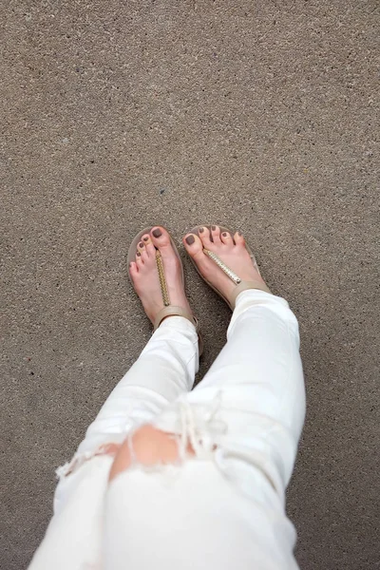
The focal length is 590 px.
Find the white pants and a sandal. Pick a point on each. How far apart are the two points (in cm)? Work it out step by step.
White pants: pixel (202, 484), depth ~ 62.2 cm
Sandal: pixel (163, 286), depth ~ 104.7 cm
Difference in the image plane ~ 21.7 cm
Depth difference = 104.7 - 62.2 = 42.5 cm
Distance = sqrt(difference in the image plane**2 + depth difference**2) = sqrt(21.7**2 + 42.5**2) = 47.7 cm
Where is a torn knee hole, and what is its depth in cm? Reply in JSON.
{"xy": [147, 449], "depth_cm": 64.9}
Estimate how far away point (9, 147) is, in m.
1.02
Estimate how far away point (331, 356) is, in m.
1.04
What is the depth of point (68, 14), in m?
0.99
